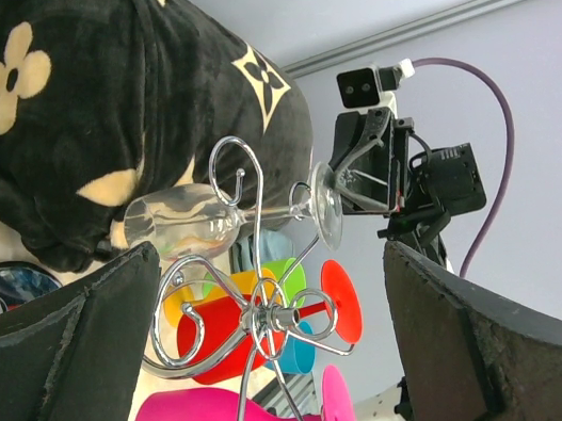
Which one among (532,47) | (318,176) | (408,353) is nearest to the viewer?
(408,353)

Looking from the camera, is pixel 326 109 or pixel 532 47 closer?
pixel 532 47

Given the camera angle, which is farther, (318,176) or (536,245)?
(536,245)

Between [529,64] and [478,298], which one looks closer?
[478,298]

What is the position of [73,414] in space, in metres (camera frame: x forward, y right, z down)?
(0.085, -0.043, 0.042)

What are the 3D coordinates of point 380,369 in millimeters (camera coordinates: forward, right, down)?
(965, 226, 362)

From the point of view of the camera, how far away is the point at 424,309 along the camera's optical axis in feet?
0.356

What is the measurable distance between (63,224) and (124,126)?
0.122 metres

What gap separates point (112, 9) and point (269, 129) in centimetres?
26.8

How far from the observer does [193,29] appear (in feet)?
1.599

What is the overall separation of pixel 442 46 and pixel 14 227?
2.855ft

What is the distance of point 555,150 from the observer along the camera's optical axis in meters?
0.812

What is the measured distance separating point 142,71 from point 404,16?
67.6 centimetres

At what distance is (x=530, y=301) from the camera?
33.05 inches

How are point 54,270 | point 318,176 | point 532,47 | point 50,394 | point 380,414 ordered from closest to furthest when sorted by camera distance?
point 50,394 < point 318,176 < point 54,270 < point 380,414 < point 532,47

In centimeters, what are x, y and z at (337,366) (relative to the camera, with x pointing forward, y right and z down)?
(101.2, 13.5, 37.3)

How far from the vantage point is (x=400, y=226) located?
0.477 meters

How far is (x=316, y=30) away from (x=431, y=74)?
27.0 cm

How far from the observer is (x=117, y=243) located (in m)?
0.459

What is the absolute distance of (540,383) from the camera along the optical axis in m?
0.063

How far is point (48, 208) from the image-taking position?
1.372 ft

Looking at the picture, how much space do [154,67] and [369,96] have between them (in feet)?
0.749

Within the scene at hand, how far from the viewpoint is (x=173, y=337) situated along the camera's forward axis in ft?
2.159
